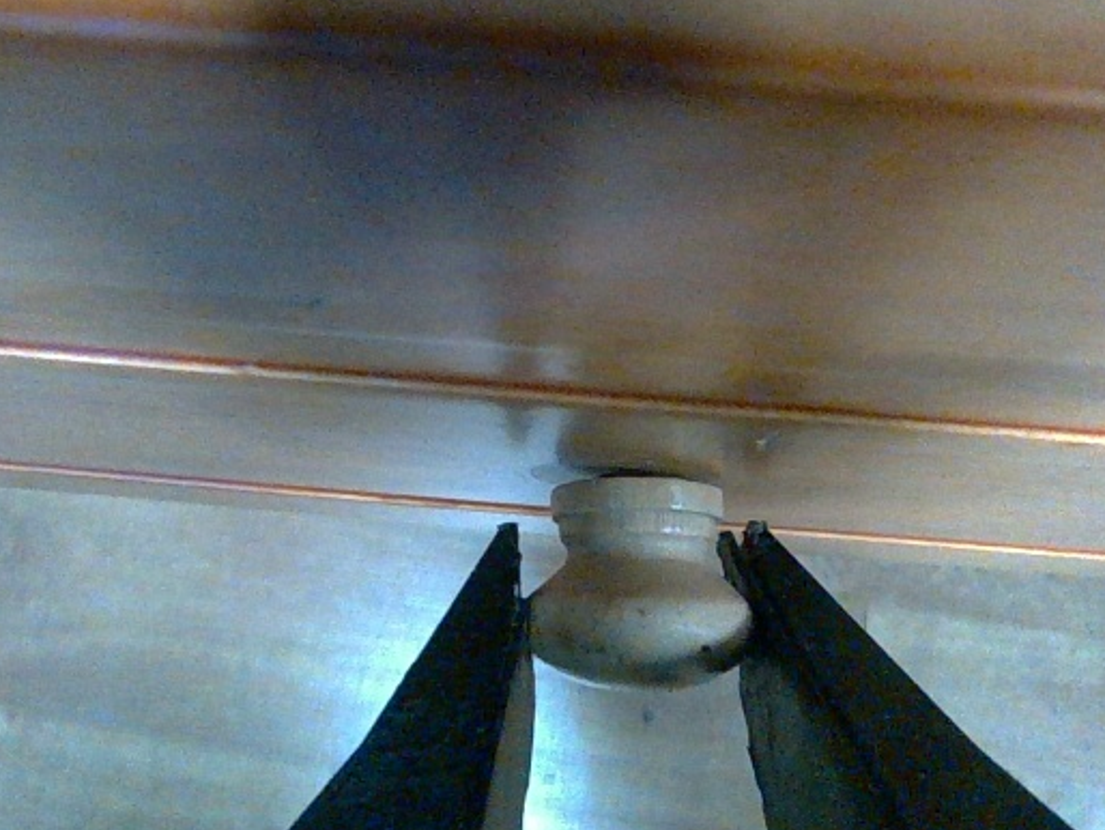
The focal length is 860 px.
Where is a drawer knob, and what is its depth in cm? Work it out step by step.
Location: (641, 585)
Endpoints: (640, 476), (640, 687)
Size in pixels = 687 - 476 = 211 px
True size ≈ 2.0 cm
Depth = focal length × true size / size in pixels = 860 × 2.0 / 211 = 8.2 cm
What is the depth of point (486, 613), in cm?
7.9
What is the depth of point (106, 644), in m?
0.394
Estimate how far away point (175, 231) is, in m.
0.060
